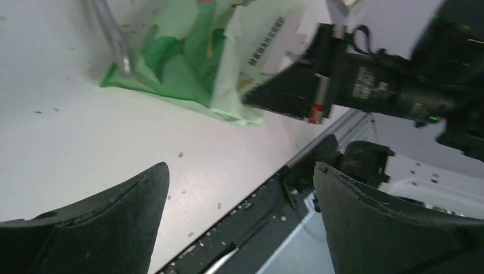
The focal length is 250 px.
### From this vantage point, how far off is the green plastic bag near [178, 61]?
Approx. 11.8 inches

